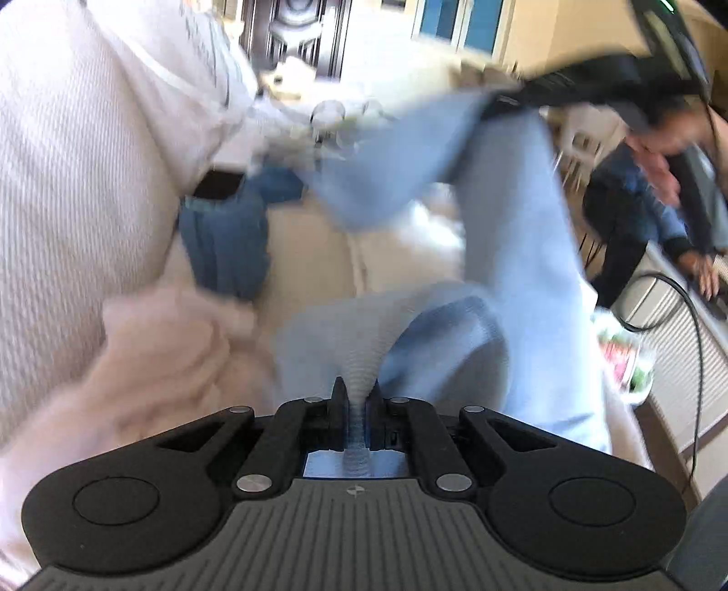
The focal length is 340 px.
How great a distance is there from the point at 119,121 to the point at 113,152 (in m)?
0.05

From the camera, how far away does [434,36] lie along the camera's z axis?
254.8 cm

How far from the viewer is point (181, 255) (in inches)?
14.06

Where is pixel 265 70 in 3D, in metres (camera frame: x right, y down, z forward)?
(-0.418, -1.063, 1.238)

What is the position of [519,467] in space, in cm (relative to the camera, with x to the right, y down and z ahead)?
(3.5, 3.5, 6.2)

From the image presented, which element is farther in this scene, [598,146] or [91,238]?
[598,146]

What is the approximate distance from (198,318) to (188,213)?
0.891ft

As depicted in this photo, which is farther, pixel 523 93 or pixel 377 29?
pixel 377 29

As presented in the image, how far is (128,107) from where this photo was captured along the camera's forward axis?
0.974ft

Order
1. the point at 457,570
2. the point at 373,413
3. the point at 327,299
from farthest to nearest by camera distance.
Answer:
1. the point at 327,299
2. the point at 373,413
3. the point at 457,570

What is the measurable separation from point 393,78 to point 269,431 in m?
3.53

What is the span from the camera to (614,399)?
0.32m

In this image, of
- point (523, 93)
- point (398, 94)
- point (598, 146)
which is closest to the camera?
point (523, 93)

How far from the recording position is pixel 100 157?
9.26 inches

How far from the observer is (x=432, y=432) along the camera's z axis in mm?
82

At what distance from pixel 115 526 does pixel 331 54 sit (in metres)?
3.55

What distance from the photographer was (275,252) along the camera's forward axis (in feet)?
1.37

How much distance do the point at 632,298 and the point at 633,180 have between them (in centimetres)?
41.6

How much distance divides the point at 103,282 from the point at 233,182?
34.0 cm

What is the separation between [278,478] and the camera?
62 mm

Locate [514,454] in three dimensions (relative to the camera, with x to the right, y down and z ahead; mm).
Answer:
(36, 34, 67)

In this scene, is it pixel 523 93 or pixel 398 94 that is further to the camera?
pixel 398 94

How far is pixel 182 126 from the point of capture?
0.47 metres
